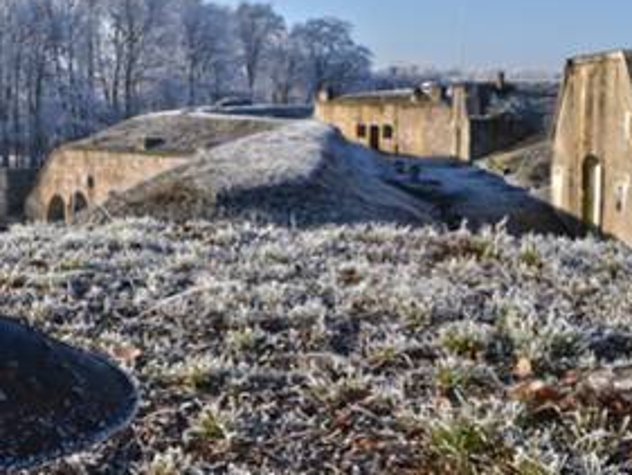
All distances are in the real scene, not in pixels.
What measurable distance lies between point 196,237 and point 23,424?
7344mm

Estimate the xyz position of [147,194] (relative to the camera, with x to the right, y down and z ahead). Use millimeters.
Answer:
(-3378, -858, 18244)

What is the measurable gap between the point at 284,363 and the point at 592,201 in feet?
66.0

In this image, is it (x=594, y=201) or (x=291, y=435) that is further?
(x=594, y=201)

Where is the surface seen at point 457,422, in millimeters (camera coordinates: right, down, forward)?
(725, 943, 4648)

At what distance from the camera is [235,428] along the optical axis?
4929 millimetres

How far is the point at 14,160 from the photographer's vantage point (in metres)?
68.5

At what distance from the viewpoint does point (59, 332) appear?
6423 mm

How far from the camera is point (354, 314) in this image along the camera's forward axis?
6615mm

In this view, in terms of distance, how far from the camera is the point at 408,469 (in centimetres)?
453

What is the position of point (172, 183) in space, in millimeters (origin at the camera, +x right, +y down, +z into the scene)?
(-2935, -1102, 18567)

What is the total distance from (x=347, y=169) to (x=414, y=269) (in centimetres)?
1634

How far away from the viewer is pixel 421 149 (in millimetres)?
46583

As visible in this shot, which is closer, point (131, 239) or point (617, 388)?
point (617, 388)

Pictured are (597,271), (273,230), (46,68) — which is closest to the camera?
(597,271)

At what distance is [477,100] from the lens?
140 feet

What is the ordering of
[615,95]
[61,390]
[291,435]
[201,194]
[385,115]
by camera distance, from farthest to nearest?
[385,115]
[615,95]
[201,194]
[291,435]
[61,390]

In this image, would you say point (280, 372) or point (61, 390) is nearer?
point (61, 390)

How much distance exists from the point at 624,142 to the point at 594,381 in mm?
17945

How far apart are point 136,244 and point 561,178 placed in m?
19.9

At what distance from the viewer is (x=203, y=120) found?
42.8 metres

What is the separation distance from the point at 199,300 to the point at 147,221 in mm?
4048

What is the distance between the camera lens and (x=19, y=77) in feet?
232
